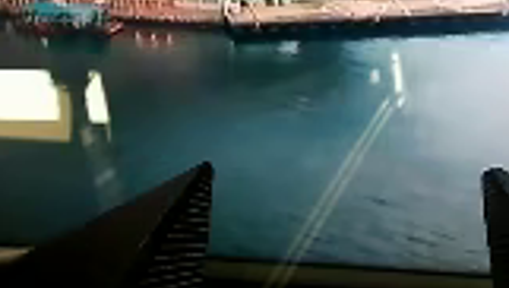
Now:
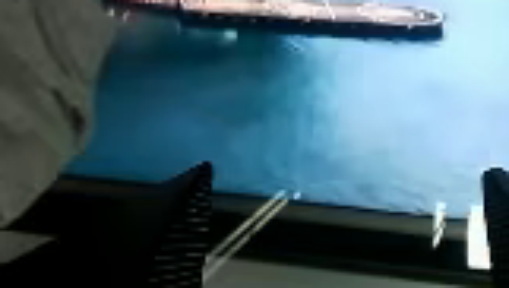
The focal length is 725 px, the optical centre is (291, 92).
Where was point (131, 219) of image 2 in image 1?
on the gripper
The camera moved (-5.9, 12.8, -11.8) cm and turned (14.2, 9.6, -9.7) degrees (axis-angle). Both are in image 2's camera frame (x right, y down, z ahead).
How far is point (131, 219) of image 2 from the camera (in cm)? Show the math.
Match in image 1: it moves with the camera, so can't triangulate
Depth ≈ 14.0 cm
